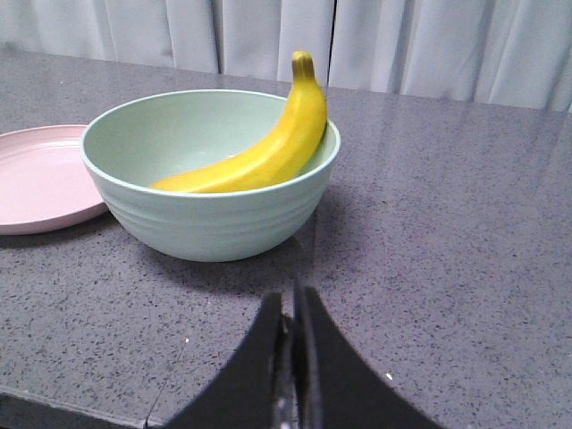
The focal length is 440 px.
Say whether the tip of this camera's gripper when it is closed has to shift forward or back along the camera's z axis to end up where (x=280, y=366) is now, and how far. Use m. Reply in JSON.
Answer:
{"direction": "back", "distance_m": 0.033}

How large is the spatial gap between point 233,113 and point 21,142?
0.249m

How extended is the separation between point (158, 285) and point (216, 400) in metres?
0.285

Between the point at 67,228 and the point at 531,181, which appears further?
the point at 531,181

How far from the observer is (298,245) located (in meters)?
0.386

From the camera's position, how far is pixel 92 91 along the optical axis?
0.691m

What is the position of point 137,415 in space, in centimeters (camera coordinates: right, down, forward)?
(-8.3, 11.9, 25.1)

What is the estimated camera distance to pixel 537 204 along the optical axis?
0.462 metres

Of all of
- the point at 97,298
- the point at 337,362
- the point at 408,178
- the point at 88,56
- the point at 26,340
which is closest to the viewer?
the point at 337,362

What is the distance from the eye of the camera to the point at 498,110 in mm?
700

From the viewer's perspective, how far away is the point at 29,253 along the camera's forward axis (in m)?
0.363

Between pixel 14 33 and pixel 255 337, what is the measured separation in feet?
3.263

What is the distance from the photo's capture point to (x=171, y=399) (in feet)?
0.850

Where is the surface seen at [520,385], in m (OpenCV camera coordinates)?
(0.147, 0.113, 0.276)

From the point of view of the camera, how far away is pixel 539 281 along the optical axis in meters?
0.358

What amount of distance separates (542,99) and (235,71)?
0.506 metres

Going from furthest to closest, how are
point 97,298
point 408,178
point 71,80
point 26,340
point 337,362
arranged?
1. point 71,80
2. point 408,178
3. point 97,298
4. point 26,340
5. point 337,362

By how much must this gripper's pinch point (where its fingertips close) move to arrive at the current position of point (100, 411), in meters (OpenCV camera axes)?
(-0.107, 0.086, 0.136)

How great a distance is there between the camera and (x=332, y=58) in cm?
73.3

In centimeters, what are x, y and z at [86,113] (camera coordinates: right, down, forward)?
(-27.4, -12.7, 61.7)

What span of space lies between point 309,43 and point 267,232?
0.506 metres

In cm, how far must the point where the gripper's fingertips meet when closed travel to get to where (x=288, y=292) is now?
22.4

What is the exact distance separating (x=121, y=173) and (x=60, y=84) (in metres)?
0.436

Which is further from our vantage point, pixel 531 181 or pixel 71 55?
pixel 71 55

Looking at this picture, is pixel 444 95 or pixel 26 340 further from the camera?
pixel 444 95

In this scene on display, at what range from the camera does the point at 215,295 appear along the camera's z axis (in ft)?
1.086

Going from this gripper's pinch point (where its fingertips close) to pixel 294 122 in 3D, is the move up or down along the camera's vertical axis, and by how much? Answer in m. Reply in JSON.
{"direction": "up", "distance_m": 0.099}
